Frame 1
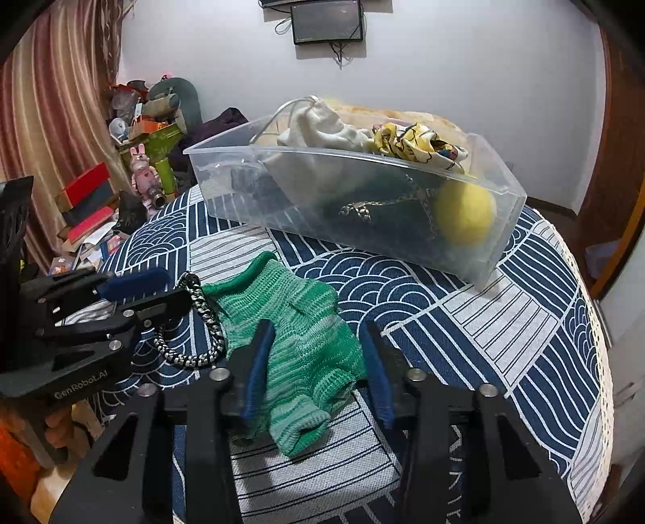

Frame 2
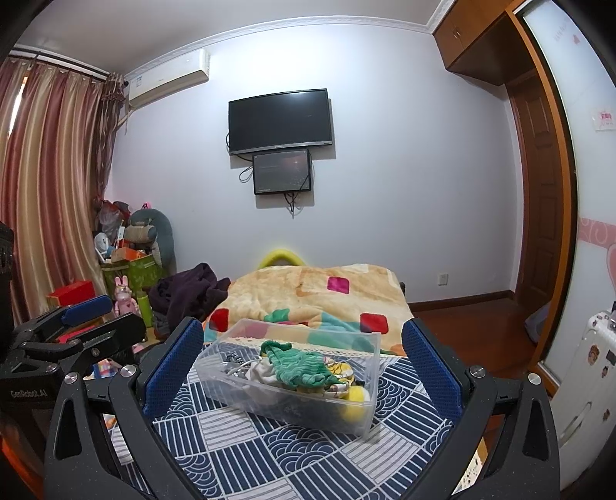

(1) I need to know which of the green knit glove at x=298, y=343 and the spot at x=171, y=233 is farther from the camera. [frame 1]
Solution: the spot at x=171, y=233
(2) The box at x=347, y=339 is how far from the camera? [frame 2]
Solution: 0.406 m
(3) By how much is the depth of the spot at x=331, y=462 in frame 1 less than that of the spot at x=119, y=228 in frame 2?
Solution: 1.479 m
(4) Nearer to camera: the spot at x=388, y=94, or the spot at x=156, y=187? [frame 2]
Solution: the spot at x=388, y=94
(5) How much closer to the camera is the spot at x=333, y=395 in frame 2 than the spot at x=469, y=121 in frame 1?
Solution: 0.909 m
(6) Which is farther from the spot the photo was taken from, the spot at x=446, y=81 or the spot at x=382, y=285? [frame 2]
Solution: the spot at x=446, y=81
